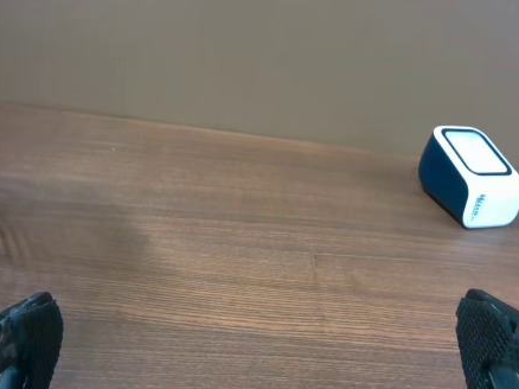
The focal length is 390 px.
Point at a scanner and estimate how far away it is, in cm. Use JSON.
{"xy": [471, 176], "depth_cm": 45.5}
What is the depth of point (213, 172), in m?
0.498
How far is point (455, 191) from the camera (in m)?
0.470
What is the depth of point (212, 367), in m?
0.264
